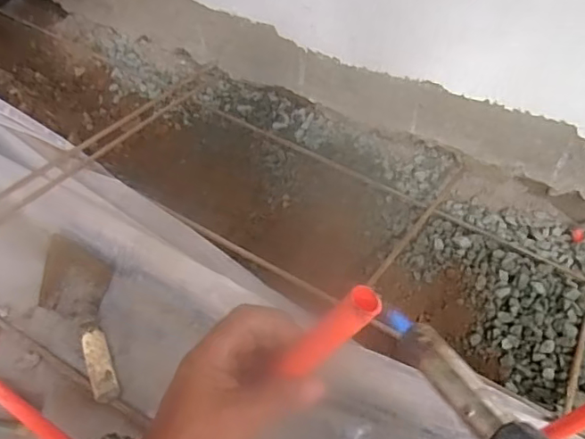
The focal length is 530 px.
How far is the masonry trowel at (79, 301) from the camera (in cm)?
82.5
